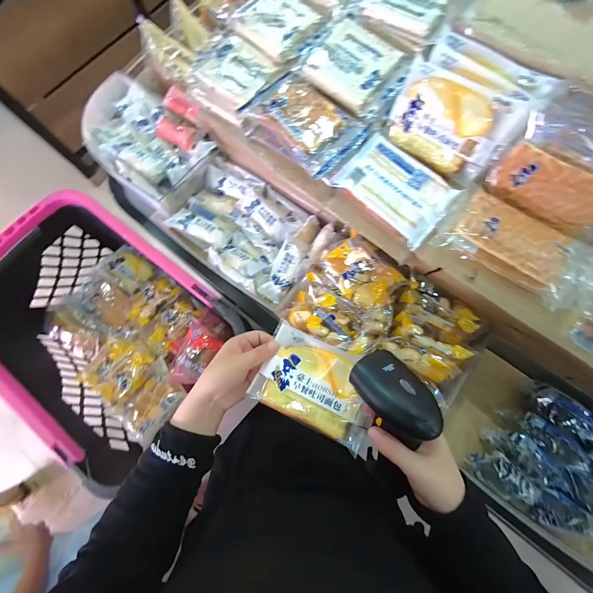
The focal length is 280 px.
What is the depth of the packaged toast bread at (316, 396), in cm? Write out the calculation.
Endpoints: (260, 367), (372, 421)
Physical span ≈ 14.7 cm
Span in pixels = √((372 − 260)² + (421 − 367)²) = 124 px
Distance from the camera = focal length × physical span / span in pixels = 280 × 14.7 / 124 = 33.2 cm
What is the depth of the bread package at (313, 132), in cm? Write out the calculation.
Endpoints: (258, 96), (346, 156)
Physical span ≈ 15.2 cm
Span in pixels = √((346 − 258)² + (156 − 96)²) = 107 px
Distance from the camera = focal length × physical span / span in pixels = 280 × 15.2 / 107 = 39.8 cm
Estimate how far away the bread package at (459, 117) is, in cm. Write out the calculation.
Endpoints: (410, 72), (511, 140)
Physical span ≈ 16.1 cm
Span in pixels = √((511 − 410)² + (140 − 72)²) = 122 px
Distance from the camera = focal length × physical span / span in pixels = 280 × 16.1 / 122 = 37.0 cm
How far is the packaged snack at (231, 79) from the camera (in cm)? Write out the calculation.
Endpoints: (198, 57), (256, 96)
Physical span ≈ 10.7 cm
Span in pixels = √((256 − 198)² + (96 − 57)²) = 70 px
Distance from the camera = focal length × physical span / span in pixels = 280 × 10.7 / 70 = 42.8 cm
